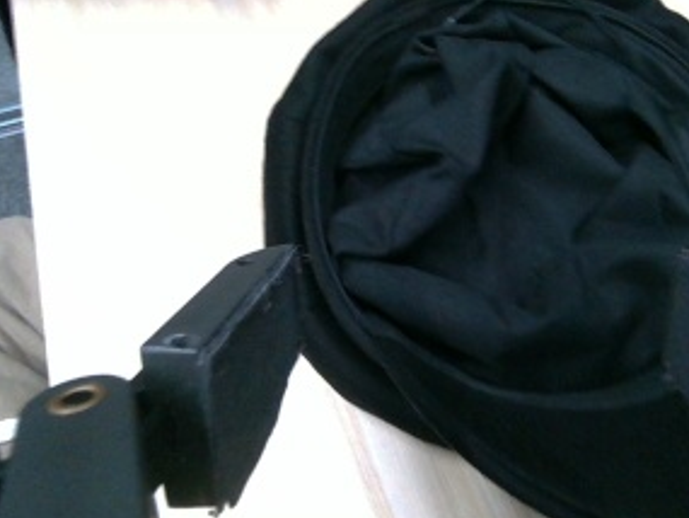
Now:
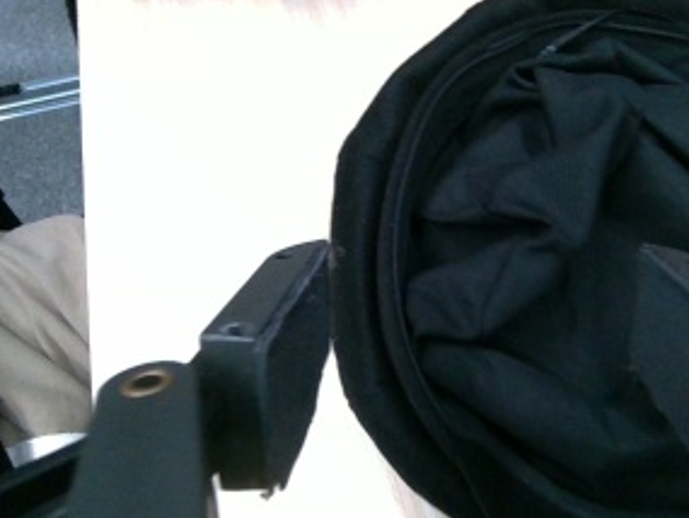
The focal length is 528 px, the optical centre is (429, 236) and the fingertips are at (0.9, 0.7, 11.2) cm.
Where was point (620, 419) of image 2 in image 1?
[514, 310]
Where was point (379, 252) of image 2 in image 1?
[303, 193]
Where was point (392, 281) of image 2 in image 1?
[314, 215]
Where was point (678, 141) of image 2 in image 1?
[561, 91]
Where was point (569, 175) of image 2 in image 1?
[463, 118]
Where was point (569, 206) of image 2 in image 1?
[463, 141]
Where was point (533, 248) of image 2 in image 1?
[432, 175]
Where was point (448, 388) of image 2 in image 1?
[363, 296]
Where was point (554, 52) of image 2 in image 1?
[454, 23]
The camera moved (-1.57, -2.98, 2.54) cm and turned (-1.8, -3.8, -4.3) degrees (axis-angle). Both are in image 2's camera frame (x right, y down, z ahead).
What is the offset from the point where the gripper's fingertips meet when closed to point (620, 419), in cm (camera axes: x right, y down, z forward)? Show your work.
In image 1: (514, 310)
Lens distortion: small
Corrected for the turn = (514, 310) rotated by (1.8, 3.8, 4.3) degrees = (545, 302)
Shift in y = 302 − 419 = -117 px
Pixels from centre = 302 − 236 = 66 px
Depth = (focal length × move down − pixels from centre × move ahead) / shift = (528 × (-2.98) − 66 × 2.54) / (-117) = (-1573.44 − 167.64) / (-117) = -1741.08 / (-117) = 14.9 cm
Right of the camera = (x − centre x) × depth / focal length = (620 − 429) × 14.9 / 528 = 5.4 cm
Down from the camera = (y − centre y) × depth / focal length = (419 − 236) × 14.9 / 528 = 5.2 cm
From the fingertips = (right, down, depth) − fingertips = (5.4, 5.2, 14.9) − (0.9, 0.7, 11.2) = (4.5, 4.5, 3.7) cm
Between the fingers? no
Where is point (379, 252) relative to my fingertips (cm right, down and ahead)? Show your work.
In image 1: (303, 193)
Lens distortion: small
Corrected for the turn = (303, 193) rotated by (1.8, 3.8, 4.3) degrees = (343, 169)
Shift in y = 169 − 252 = -83 px
Pixels from centre = 169 − 236 = -67 px
Depth = (focal length × move down − pixels from centre × move ahead) / shift = (528 × (-2.98) − (-67) × 2.54) / (-83) = (-1573.44 − (-170.18)) / (-83) = -1403.26 / (-83) = 16.9 cm
Right of the camera = (x − centre x) × depth / focal length = (379 − 429) × 16.9 / 528 = -1.6 cm
Down from the camera = (y − centre y) × depth / focal length = (252 − 236) × 16.9 / 528 = 0.5 cm
From the fingertips = (right, down, depth) − fingertips = (-1.6, 0.5, 16.9) − (0.9, 0.7, 11.2) = (-2.5, -0.2, 5.7) cm
Between the fingers? no
